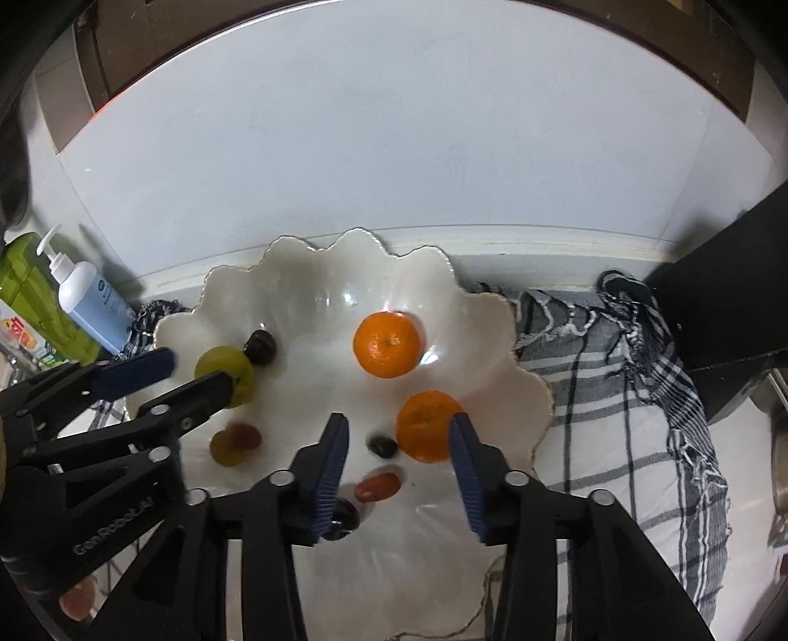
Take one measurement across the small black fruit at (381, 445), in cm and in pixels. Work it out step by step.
Physical size ≈ 2.3 cm
Opposite edges: (367, 438), (397, 453)
Apparent size = sqrt((397 - 367)^2 + (453 - 438)^2) = 34 px
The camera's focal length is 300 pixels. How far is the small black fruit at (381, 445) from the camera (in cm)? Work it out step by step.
Distance = focal length * physical size / apparent size = 300 * 2.3 / 34 = 20.3 cm
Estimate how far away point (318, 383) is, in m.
0.228
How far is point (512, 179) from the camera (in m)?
0.197
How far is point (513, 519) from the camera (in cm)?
6.6
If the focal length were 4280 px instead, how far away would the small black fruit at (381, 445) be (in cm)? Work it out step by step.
Distance = focal length * physical size / apparent size = 4280 * 2.3 / 34 = 289.5 cm
